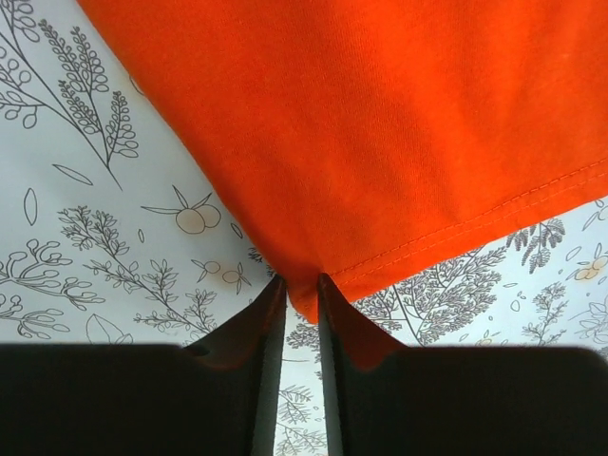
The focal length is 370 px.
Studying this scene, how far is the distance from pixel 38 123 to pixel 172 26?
0.046 metres

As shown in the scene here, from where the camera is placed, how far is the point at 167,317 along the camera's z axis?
15.5cm

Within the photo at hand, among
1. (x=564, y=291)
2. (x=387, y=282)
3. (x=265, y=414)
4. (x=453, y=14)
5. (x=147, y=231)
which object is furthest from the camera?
(x=564, y=291)

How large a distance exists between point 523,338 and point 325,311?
17.6cm

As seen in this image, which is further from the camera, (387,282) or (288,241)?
(387,282)

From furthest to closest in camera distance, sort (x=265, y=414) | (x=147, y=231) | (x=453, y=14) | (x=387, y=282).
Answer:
(x=387, y=282) → (x=147, y=231) → (x=453, y=14) → (x=265, y=414)

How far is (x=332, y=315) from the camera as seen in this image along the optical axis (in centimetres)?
9.7

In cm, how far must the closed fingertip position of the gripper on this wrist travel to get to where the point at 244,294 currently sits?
2.5

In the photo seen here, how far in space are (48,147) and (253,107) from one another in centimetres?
5.8

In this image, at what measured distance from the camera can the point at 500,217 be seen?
0.483 ft

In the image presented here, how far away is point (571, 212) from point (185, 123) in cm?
15.9

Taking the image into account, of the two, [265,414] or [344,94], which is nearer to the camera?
[265,414]

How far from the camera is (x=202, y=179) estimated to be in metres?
0.118

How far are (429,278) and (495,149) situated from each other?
0.064 metres

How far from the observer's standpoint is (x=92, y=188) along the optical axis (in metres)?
0.113

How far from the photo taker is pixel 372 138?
11.8 cm

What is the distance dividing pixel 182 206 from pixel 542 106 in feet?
0.406

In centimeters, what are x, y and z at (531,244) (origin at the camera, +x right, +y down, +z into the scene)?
(10.3, 0.6, 16.7)

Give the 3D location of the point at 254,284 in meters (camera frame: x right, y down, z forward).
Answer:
(-0.020, 0.021, 0.152)

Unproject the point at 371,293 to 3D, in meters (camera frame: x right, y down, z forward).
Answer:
(0.029, 0.026, 0.162)

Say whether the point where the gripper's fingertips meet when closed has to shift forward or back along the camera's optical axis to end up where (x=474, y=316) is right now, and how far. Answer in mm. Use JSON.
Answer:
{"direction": "forward", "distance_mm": 47}

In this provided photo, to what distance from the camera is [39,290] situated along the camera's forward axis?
0.440ft

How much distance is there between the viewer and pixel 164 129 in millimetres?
106

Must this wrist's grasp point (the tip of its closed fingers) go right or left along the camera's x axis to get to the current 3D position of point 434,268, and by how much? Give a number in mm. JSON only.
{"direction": "right", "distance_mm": 59}

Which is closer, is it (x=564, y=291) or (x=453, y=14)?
(x=453, y=14)

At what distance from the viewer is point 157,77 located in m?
0.095

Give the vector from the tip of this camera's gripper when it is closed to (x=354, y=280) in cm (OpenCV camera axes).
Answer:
(2.2, 0.1, 0.5)
